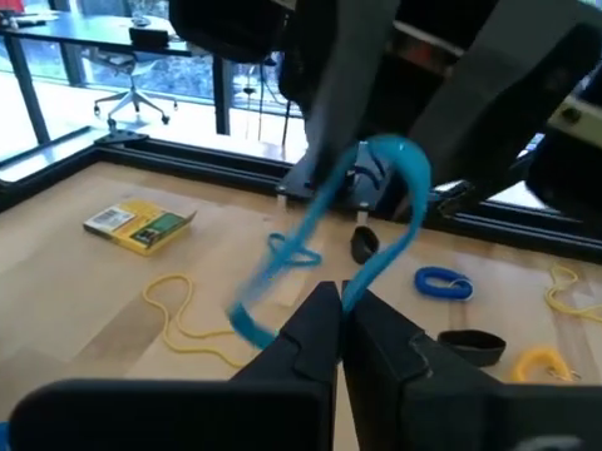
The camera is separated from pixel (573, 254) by 469 mm.
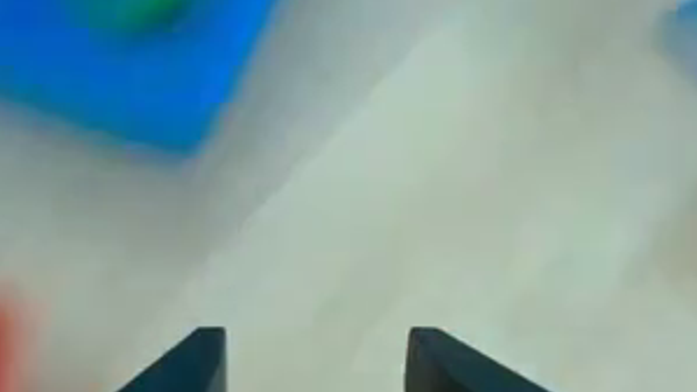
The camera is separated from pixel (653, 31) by 277 mm.
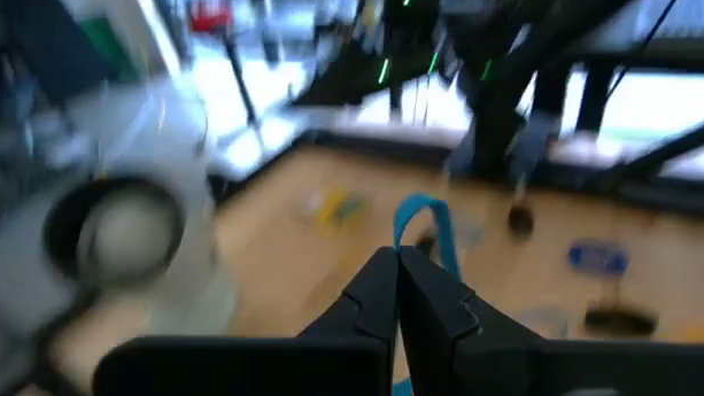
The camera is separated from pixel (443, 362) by 64 mm.
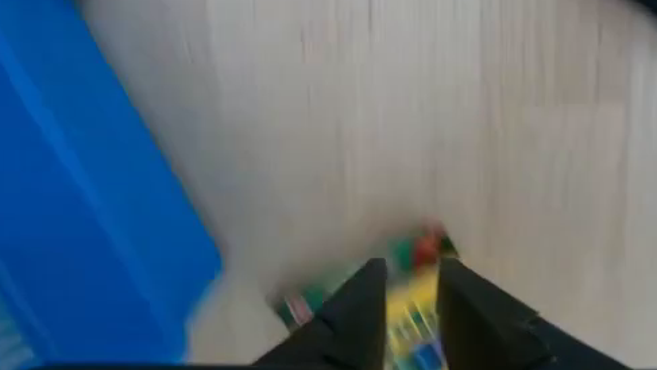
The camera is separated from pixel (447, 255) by 149 mm.
